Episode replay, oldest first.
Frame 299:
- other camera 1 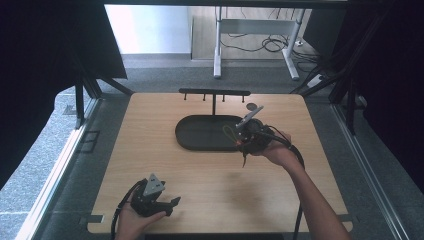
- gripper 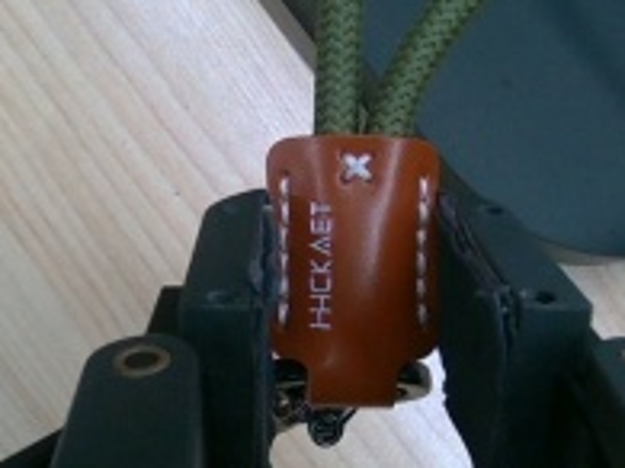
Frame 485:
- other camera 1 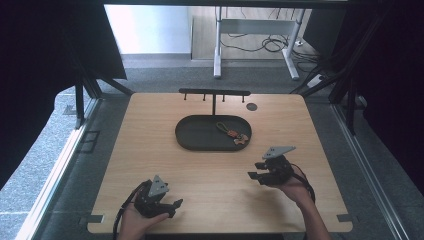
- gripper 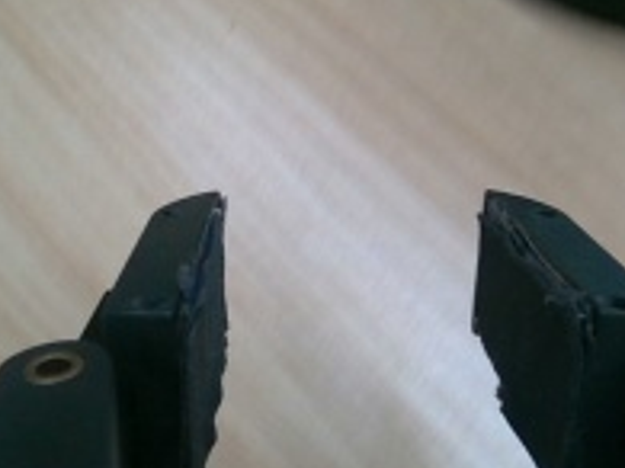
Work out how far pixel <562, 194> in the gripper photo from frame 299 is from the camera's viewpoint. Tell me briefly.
Depth: 25.7 centimetres.
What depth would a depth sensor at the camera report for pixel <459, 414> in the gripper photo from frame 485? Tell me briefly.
16.1 centimetres or so.
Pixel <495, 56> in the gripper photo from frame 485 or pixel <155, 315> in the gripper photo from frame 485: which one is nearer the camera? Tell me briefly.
Pixel <155, 315> in the gripper photo from frame 485 is closer.
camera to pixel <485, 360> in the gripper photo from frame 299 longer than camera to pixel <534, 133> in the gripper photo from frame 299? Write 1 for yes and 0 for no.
0
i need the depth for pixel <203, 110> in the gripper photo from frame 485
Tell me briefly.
19.7 centimetres from the camera.
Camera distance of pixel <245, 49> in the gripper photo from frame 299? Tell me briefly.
Roughly 25.6 centimetres from the viewpoint.
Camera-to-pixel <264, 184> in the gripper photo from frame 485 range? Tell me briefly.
About 18.7 centimetres from the camera.
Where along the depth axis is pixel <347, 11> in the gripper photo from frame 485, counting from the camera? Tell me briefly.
20.8 centimetres.
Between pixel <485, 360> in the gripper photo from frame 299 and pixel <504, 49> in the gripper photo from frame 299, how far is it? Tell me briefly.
Roughly 21.2 centimetres.
